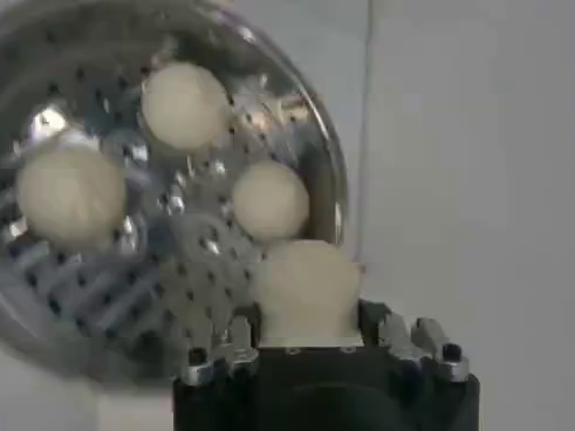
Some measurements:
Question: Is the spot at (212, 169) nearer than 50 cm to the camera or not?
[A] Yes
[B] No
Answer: [A] Yes

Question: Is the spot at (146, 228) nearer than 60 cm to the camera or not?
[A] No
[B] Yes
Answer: [B] Yes

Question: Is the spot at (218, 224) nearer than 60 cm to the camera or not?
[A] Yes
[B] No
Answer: [A] Yes

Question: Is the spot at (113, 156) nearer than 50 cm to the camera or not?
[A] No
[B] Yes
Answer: [B] Yes

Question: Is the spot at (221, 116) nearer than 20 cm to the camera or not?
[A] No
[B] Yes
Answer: [A] No

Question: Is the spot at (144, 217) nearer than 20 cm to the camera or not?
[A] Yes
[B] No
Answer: [B] No

